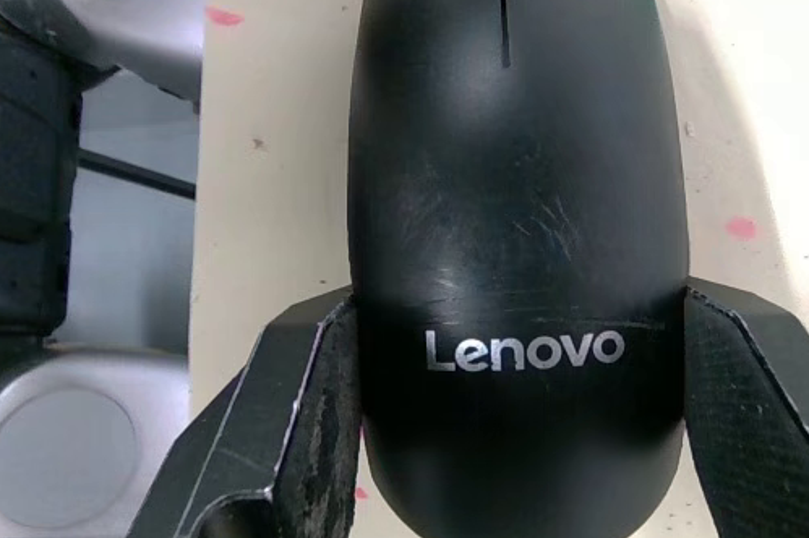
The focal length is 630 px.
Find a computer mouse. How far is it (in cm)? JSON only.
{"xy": [519, 255], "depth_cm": 8.5}
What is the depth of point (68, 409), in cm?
25.7
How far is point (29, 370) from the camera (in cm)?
25.4
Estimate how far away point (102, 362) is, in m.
0.28
